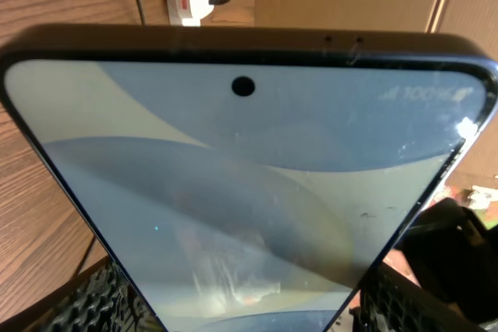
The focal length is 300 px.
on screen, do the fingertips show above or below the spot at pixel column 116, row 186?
The fingertips appear below the spot at pixel column 116, row 186 in the image.

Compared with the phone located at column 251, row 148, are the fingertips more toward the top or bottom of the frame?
The fingertips are nearer the bottom of the frame than the phone located at column 251, row 148.

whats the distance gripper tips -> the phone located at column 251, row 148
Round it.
Estimated at 5 centimetres.

